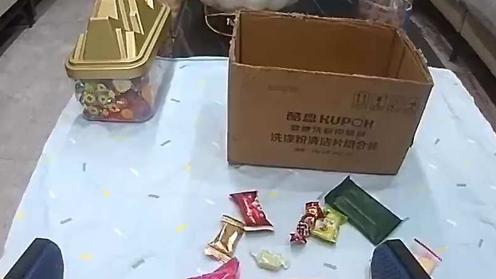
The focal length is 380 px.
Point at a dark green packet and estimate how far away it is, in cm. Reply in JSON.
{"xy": [365, 210], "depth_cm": 42.5}
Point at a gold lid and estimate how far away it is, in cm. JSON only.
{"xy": [122, 66], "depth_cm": 49.5}
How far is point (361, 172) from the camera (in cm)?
47.4
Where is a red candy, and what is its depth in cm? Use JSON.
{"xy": [251, 210], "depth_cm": 42.2}
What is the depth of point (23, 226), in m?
0.417
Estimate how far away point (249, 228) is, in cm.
41.0
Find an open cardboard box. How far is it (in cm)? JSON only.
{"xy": [325, 98], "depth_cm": 40.3}
